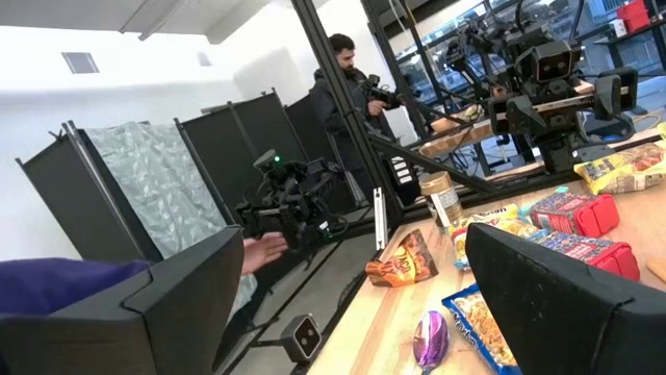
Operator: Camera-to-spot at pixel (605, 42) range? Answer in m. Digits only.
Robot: 2.82
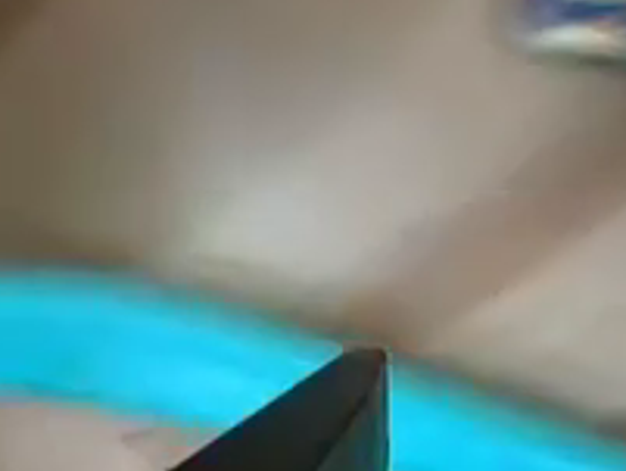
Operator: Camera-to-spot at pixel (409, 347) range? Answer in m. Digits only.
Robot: 0.15
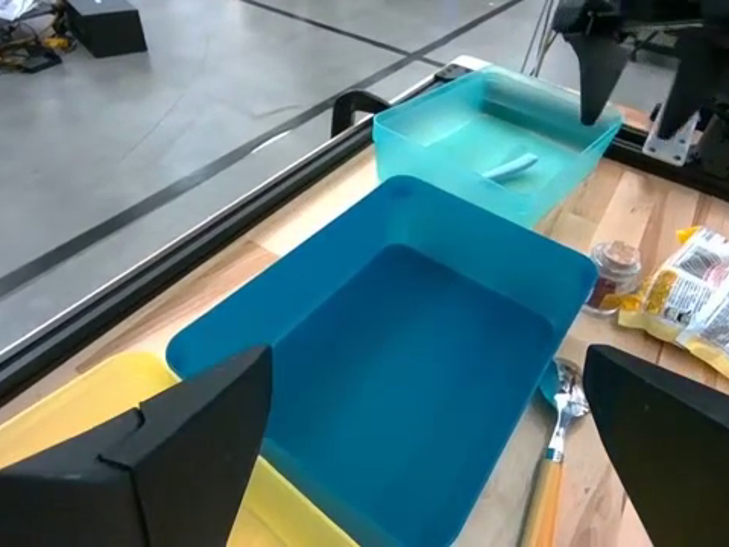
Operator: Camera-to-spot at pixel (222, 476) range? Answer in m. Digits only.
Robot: 0.08
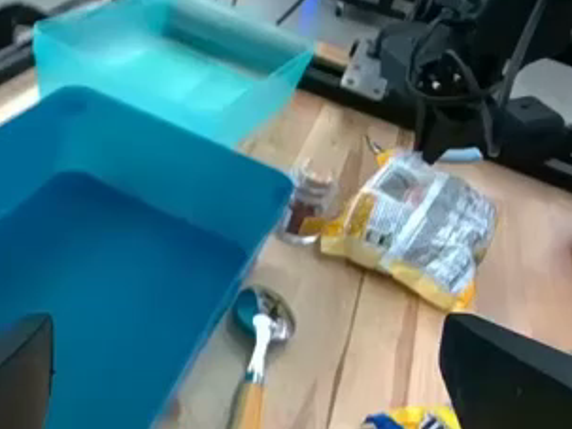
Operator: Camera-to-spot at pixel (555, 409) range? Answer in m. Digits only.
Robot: 0.08
